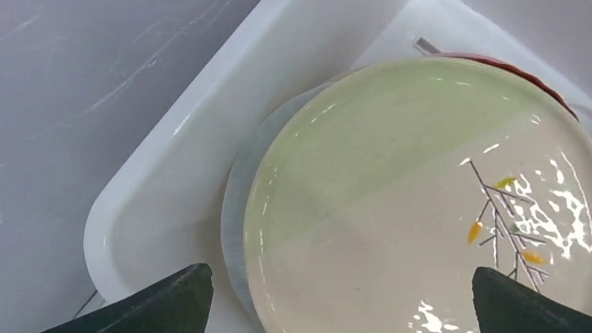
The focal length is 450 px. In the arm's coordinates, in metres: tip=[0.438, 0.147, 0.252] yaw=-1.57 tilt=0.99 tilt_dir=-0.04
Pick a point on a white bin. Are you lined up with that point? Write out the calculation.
White bin: pixel (179, 168)
Going straight down, the gripper lands at: (332, 274)
Gap right in the image ≈ -0.082 m
Gap up in the image ≈ 0.055 m
Image right, in the arm's axes = (cos(yaw), sin(yaw)) = (cos(-1.57), sin(-1.57)) = (0.001, -1.000)
Image up, in the arm's axes = (-sin(yaw), cos(yaw)) = (1.000, 0.001)
Move = gap right × image right + gap up × image up = -0.082 × (0.001, -1.000) + 0.055 × (1.000, 0.001) = (0.055, 0.082) m
New position = tip + move = (0.438, 0.147) + (0.055, 0.082) = (0.493, 0.229) m
Length of the move = √(0.055² + 0.082²) = 0.099 m
Lined up (within 0.02 m)? 0.099 ≥ 0.02, so no
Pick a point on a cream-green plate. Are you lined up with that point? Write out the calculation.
Cream-green plate: pixel (435, 242)
Going straight down, the gripper lands at: (332, 274)
Gap right in the image ≈ 0.057 m
Gap up in the image ≈ 0.018 m
Image right, in the arm's axes = (cos(yaw), sin(yaw)) = (cos(-1.57), sin(-1.57)) = (0.001, -1.000)
Image up, in the arm's axes = (-sin(yaw), cos(yaw)) = (1.000, 0.001)
Move = gap right × image right + gap up × image up = 0.057 × (0.001, -1.000) + 0.018 × (1.000, 0.001) = (0.018, -0.057) m
New position = tip + move = (0.438, 0.147) + (0.018, -0.057) = (0.456, 0.090) m
Length of the move = √(0.018² + (-0.057)²) = 0.060 m
Lined up (within 0.02 m)? 0.060 ≥ 0.02, so no
